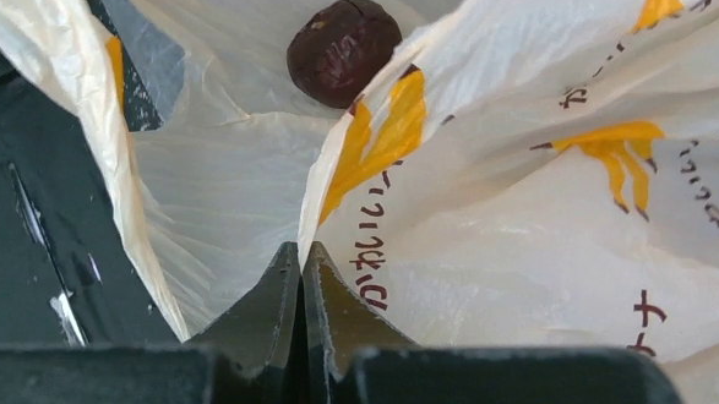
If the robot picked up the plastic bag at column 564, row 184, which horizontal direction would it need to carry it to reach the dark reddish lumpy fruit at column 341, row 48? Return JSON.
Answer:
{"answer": "left"}
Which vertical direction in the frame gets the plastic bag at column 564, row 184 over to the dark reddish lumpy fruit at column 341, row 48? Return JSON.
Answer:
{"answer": "up"}
